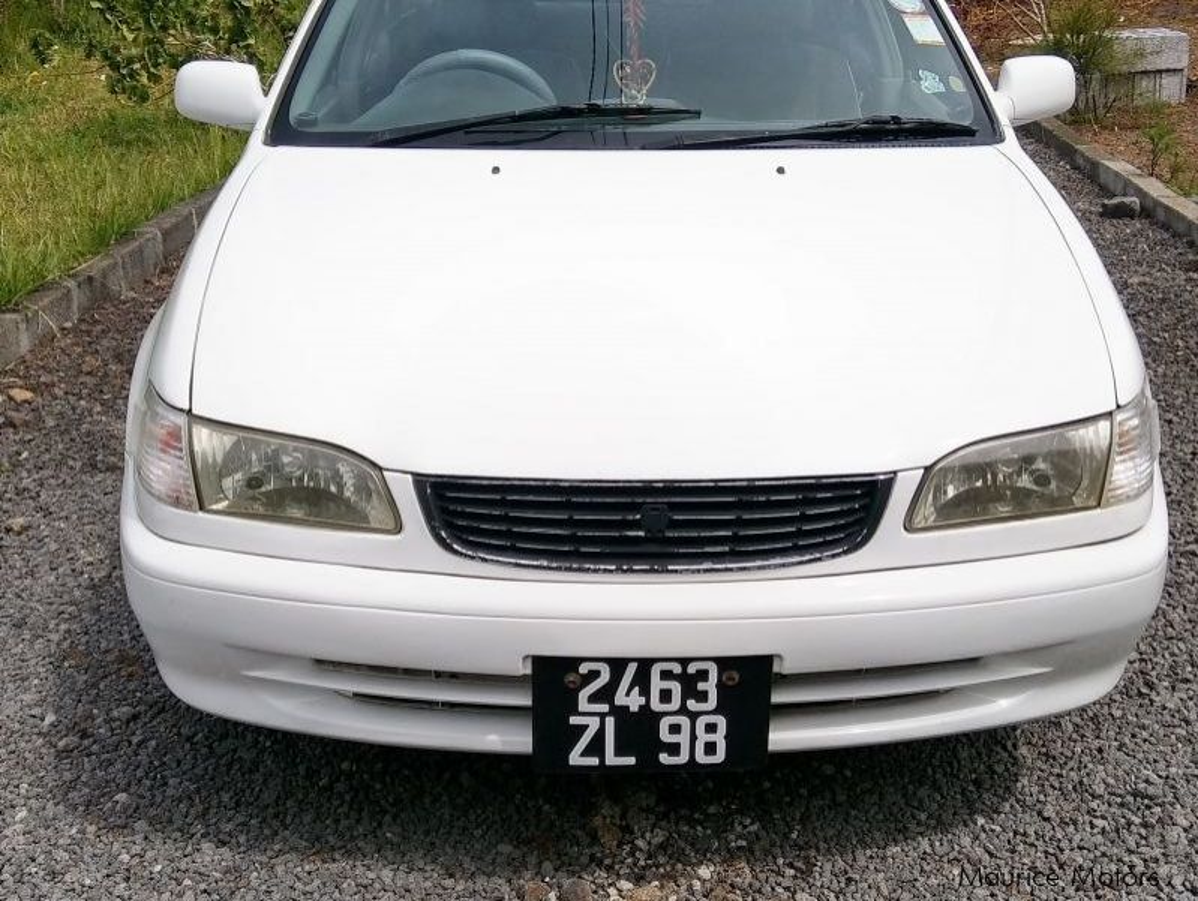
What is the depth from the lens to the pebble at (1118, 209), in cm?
658.6
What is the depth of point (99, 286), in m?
5.344
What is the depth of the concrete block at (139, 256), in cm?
567.0
